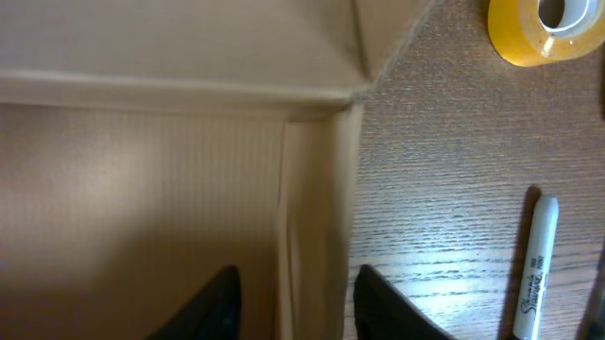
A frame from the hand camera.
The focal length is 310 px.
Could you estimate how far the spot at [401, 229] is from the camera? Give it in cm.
Approximately 16.8 centimeters.

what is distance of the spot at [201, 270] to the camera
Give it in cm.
Approximately 15.7 centimeters.

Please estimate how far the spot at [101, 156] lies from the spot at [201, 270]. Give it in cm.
Approximately 7.3 centimeters.

